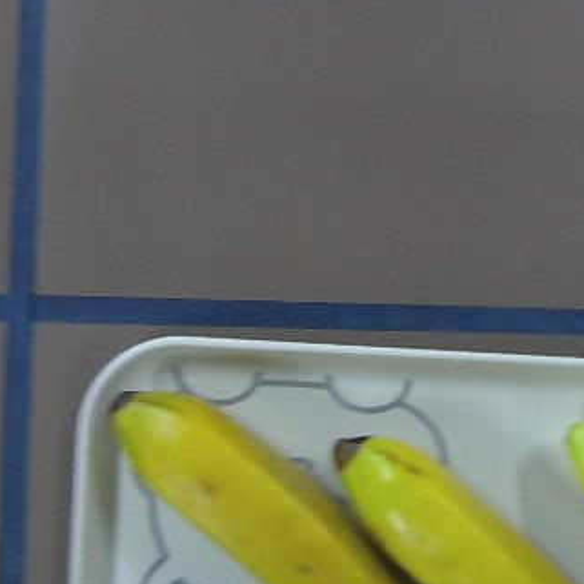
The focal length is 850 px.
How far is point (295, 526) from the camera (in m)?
0.271
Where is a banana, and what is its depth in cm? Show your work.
Position in the image: (257, 503)
Opposite edges: (242, 563), (315, 483)
Size in pixels = √((315 - 242)² + (563 - 483)²) = 108 px
Real size ≈ 3.4 cm
Distance = focal length · real size / size in pixels = 850 · 3.4 / 108 = 26.8 cm
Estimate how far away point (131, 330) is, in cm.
31.1
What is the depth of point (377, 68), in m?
0.326
